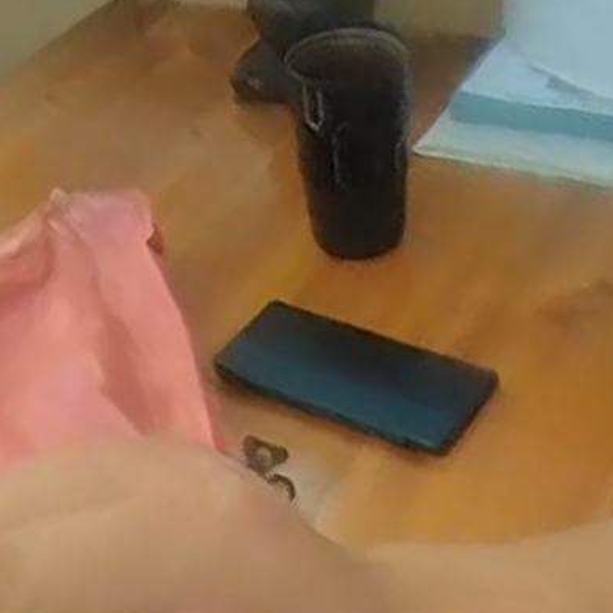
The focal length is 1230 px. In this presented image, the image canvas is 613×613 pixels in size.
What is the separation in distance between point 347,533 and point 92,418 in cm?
16.2

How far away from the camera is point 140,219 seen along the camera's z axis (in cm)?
82.1

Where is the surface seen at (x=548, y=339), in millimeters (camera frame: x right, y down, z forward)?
(161, 22, 818)

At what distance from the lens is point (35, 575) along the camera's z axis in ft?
0.735

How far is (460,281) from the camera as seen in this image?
2.832 feet

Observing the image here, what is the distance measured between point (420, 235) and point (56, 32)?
70.9 centimetres

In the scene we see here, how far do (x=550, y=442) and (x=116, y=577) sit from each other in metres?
0.540

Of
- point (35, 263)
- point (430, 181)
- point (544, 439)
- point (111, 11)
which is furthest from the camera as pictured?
point (111, 11)

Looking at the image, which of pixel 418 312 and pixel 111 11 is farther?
pixel 111 11

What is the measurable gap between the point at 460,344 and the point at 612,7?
1.232ft

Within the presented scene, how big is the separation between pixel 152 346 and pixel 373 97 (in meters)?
0.267

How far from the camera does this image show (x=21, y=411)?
745 mm

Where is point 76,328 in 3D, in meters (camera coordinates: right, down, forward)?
(-0.141, 0.013, 0.756)

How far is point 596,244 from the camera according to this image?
2.792 ft

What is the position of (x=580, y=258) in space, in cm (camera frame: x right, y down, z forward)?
(18.8, -3.3, 84.3)

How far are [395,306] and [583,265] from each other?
0.435 ft

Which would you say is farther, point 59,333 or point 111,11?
point 111,11

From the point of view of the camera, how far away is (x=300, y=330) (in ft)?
2.610

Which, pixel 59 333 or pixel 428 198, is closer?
pixel 59 333

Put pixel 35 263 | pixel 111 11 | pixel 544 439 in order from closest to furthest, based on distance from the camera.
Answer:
pixel 544 439 < pixel 35 263 < pixel 111 11

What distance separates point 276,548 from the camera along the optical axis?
0.248 m

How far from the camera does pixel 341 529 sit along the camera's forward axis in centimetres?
71.5

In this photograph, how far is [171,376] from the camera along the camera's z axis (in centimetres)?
72.0
